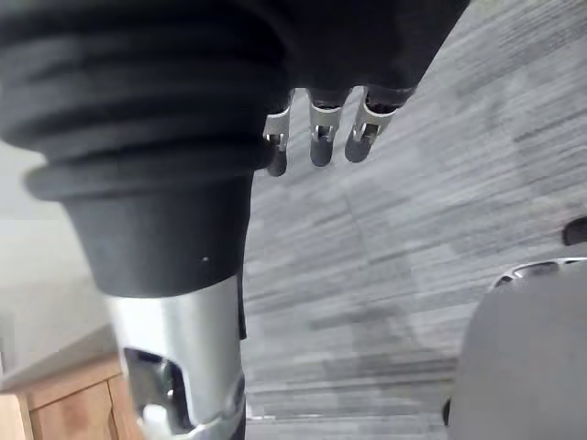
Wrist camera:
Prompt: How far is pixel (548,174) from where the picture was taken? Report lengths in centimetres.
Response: Around 45.6 centimetres

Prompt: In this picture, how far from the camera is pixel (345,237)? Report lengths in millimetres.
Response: Around 669 millimetres

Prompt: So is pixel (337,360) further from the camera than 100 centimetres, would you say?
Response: No

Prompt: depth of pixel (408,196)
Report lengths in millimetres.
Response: Around 583 millimetres

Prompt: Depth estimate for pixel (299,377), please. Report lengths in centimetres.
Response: Around 74.5 centimetres

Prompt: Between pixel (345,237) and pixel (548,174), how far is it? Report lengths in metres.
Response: Around 0.374 metres

